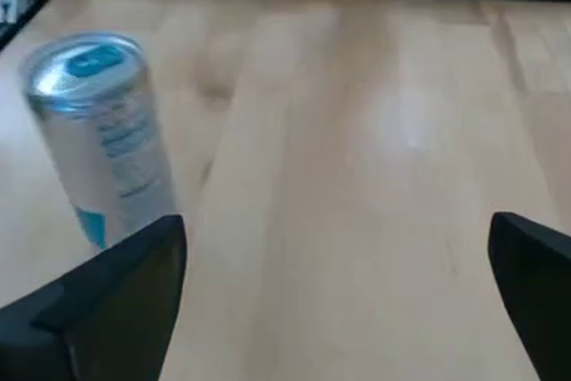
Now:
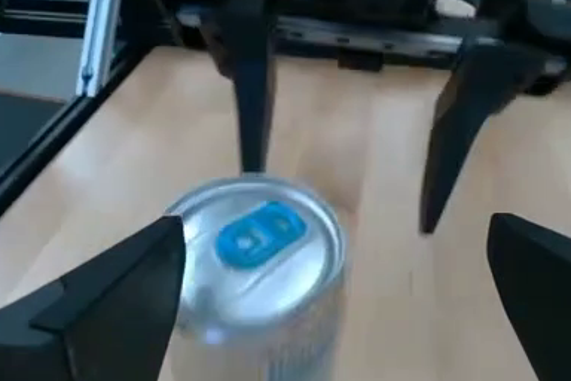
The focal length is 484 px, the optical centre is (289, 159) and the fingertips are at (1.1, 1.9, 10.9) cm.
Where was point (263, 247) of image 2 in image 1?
[94, 65]
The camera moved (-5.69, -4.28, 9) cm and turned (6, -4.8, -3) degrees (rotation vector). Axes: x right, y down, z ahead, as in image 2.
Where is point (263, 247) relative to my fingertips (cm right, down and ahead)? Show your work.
Match in image 1: (94, 65)
Lens distortion: small
Corrected for the turn = (94, 65) rotated by (-6, 4.8, 3) degrees = (146, 110)
Disparity in y = 110 - 247 = -137 px
Pixels from centre = 110 - 159 = -49 px
Depth = (focal length · move down - pixels from centre · move ahead) / disparity = (484 · (-4.28) - (-49) · 9) / (-137) = (-2071.52 - (-441)) / (-137) = -1630.52 / (-137) = 11.9 cm
Right of the camera = (x - centre x) · depth / focal length = (263 - 289) · 11.9 / 484 = -0.6 cm
Down from the camera = (y - centre y) · depth / focal length = (247 - 159) · 11.9 / 484 = 2.2 cm
Offset = (right, down, depth) - fingertips = (-0.6, 2.2, 11.9) - (1.1, 1.9, 10.9) = (-1.7, 0.3, 1.0) cm
Between the fingers? maybe
